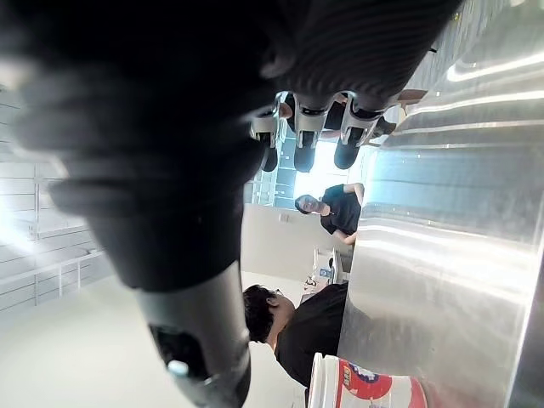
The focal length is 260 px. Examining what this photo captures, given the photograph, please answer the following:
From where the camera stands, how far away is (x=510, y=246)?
147 millimetres

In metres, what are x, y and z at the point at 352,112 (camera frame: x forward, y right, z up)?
(0.140, 0.047, 0.055)

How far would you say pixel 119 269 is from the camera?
6.2 cm

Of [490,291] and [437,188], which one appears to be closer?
[490,291]

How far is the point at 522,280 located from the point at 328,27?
0.537 feet

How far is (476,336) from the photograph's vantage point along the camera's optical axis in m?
0.17

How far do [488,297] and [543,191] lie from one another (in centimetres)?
7.0

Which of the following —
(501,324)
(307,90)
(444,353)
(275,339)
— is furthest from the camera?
(275,339)

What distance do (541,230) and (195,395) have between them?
173 millimetres

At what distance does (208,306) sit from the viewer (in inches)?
2.57

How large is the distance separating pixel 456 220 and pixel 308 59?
19.4cm

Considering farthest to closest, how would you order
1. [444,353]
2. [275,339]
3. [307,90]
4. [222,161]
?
[275,339] > [444,353] > [307,90] > [222,161]

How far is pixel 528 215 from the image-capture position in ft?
0.45

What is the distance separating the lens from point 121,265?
61mm

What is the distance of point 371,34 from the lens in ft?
0.22

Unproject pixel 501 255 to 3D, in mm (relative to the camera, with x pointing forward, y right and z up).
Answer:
(153, 142, -25)

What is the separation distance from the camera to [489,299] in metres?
0.16

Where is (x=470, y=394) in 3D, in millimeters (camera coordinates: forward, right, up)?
(161, 131, -115)

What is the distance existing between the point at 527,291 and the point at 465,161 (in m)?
0.11

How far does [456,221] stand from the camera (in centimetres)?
20.2

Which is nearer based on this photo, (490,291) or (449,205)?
(490,291)

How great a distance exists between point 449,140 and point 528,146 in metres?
0.10

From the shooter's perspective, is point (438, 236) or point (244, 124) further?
point (438, 236)
